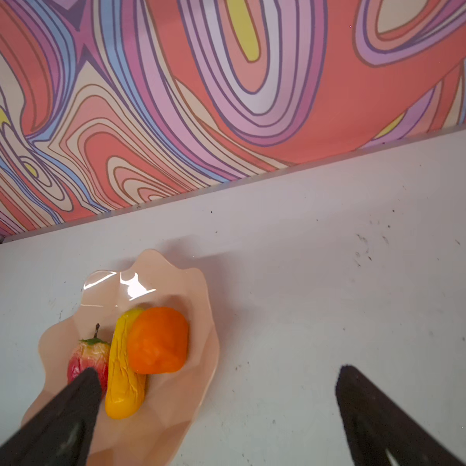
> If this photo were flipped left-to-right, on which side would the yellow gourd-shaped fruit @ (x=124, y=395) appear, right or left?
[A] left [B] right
[B] right
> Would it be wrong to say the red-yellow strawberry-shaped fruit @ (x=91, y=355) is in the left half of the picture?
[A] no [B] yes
[A] no
